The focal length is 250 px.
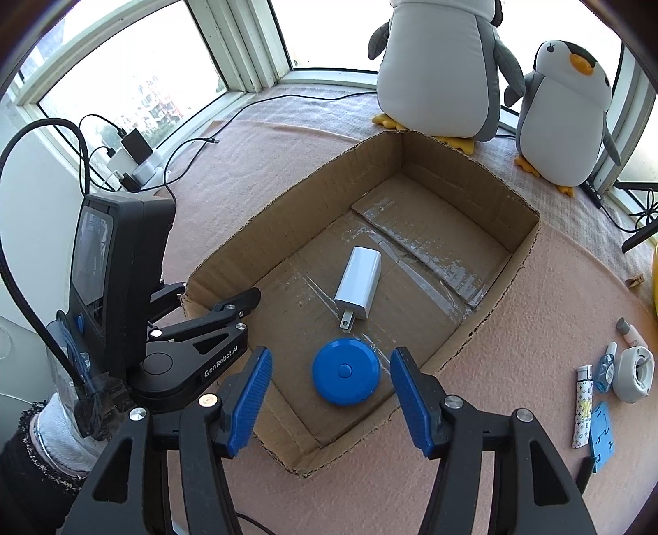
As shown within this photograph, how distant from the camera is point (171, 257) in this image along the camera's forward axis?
0.287m

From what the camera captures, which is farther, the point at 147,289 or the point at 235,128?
the point at 235,128

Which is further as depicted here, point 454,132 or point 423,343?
point 454,132

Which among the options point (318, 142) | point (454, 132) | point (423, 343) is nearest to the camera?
point (423, 343)

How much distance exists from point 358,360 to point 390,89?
13.02 inches

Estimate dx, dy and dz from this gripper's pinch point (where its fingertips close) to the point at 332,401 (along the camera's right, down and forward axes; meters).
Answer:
(0.001, 0.047, 0.042)

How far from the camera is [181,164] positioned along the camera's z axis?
380mm

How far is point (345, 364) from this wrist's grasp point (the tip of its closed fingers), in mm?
55

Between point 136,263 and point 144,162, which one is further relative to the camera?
point 144,162

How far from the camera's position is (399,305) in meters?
0.207

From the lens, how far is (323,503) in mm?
154

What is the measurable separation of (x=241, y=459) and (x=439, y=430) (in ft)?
0.646

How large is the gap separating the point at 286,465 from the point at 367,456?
0.259ft

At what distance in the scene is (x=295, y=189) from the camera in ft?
0.661

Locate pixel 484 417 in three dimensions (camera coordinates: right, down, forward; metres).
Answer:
(0.053, 0.045, 0.067)

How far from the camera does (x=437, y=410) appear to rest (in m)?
0.071

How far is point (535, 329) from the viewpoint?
0.176 meters

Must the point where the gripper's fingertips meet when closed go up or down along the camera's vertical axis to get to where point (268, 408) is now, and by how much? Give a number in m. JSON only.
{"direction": "down", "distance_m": 0.054}

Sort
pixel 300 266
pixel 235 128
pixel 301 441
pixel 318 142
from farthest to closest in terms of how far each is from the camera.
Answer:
pixel 235 128 > pixel 318 142 > pixel 300 266 > pixel 301 441

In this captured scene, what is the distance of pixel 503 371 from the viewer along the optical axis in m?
0.170

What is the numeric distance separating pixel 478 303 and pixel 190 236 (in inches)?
13.21

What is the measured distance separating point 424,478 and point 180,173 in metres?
0.541

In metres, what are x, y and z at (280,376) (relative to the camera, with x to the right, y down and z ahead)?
(-0.042, 0.076, 0.202)

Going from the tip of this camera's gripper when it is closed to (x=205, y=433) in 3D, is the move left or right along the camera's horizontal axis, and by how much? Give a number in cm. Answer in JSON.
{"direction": "left", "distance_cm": 3.7}

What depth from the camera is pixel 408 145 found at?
227mm

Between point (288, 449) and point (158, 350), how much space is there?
0.102m

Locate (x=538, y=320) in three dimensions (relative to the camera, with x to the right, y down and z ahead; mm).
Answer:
(195, 32, 178)
